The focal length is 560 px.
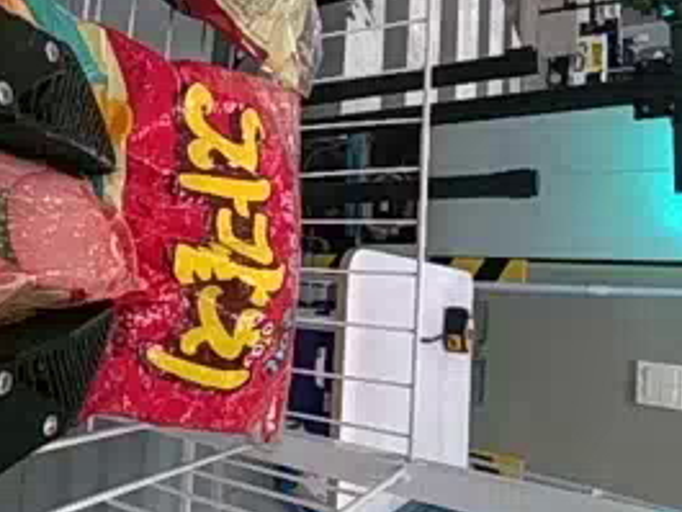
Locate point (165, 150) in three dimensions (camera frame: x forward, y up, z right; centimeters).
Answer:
(19.1, 3.7, -6.2)

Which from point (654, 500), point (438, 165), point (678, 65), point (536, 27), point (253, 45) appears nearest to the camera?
point (253, 45)

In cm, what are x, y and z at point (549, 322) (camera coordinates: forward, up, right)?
(180.1, -20.7, 64.6)

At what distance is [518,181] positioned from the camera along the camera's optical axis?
1388 mm

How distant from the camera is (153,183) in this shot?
188 mm

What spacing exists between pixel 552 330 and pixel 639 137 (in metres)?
0.64

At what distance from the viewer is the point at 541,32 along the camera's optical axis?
657.1 cm

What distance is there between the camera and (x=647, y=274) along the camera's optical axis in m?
1.71

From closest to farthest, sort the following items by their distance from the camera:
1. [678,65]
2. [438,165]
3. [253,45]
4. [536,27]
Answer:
[253,45] < [678,65] < [438,165] < [536,27]

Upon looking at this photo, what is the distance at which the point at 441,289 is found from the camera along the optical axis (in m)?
1.02

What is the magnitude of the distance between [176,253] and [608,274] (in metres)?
1.79

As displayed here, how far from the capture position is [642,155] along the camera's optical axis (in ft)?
5.62

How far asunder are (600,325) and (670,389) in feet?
0.79

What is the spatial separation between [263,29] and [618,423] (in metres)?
1.76

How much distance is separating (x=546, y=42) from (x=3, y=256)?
7.51m

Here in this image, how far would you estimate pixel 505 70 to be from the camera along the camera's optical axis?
4.840 feet

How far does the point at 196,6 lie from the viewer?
238 millimetres

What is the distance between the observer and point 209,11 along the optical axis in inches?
9.50

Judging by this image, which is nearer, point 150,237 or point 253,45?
point 150,237

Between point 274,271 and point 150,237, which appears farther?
point 274,271

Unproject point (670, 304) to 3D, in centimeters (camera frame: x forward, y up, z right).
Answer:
(166.2, -13.8, 93.6)

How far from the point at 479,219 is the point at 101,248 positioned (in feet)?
6.04

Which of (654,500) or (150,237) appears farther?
(654,500)
